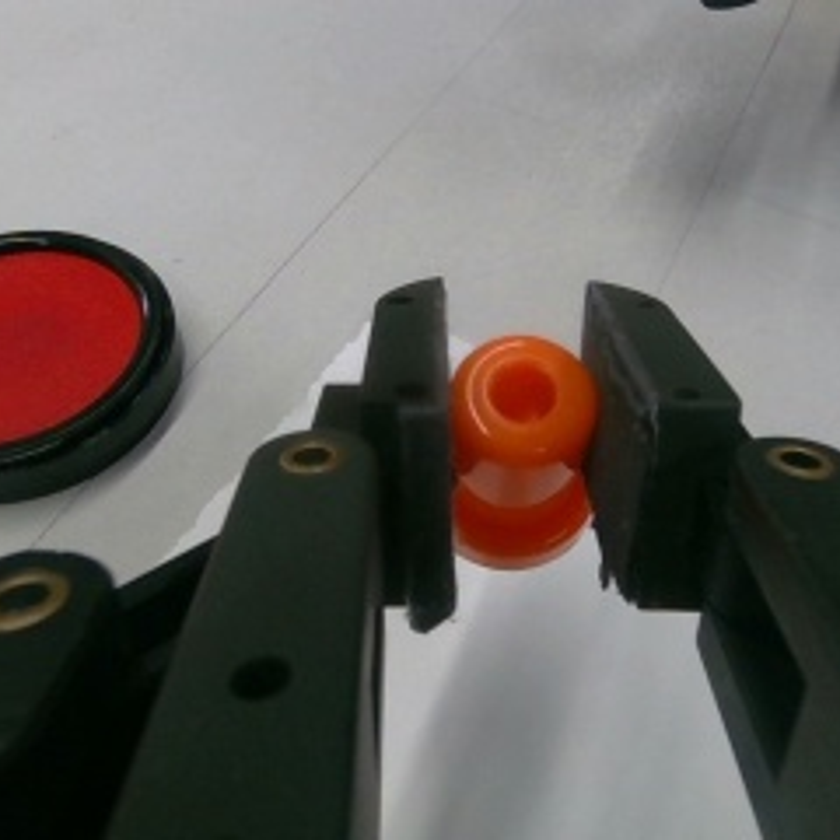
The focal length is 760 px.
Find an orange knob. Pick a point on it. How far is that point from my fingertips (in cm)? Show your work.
Where the fingertips would meet: pixel (495, 387), depth ≈ 10.8 cm
Orange knob: pixel (519, 383), depth ≈ 9.5 cm
Forward = object depth − fingertip depth = 9.5 − 10.8 = -1.3 cm
Right of the fingertips ≈ 0.2 cm
Down from the fingertips ≈ 0.0 cm
Total distance = √(forward² + right² + down²) = √((-1.3)² + 0.2² + 0.0²) = 1.3 cm
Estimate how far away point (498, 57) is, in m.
0.27
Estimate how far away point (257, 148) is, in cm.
22.8
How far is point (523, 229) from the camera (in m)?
0.22
